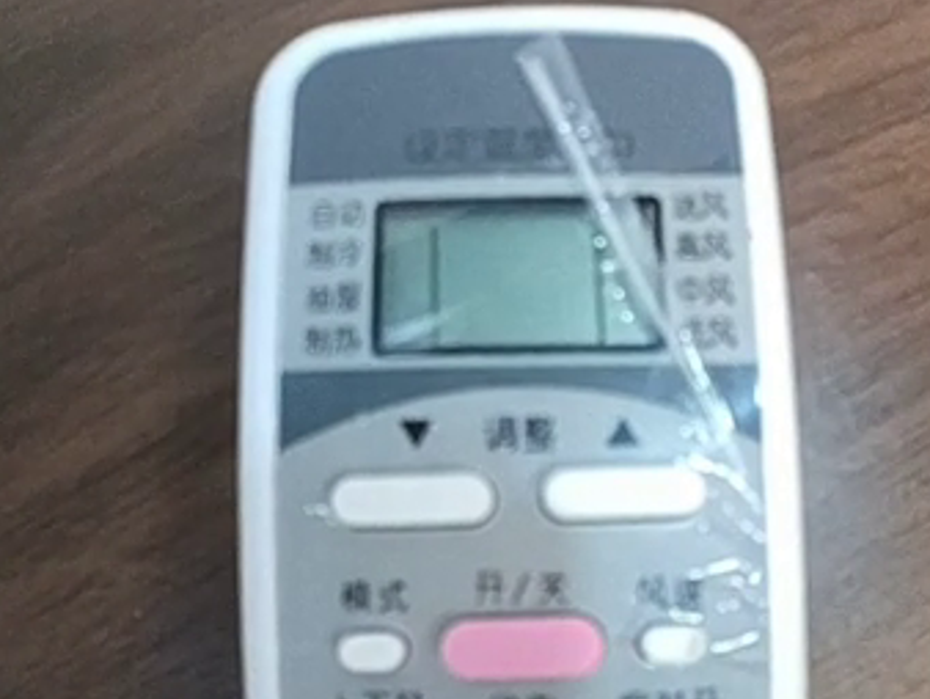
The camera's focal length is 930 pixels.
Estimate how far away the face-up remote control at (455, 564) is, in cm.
7.8
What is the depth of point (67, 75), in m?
0.106
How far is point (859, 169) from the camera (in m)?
0.102
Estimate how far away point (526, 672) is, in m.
0.072
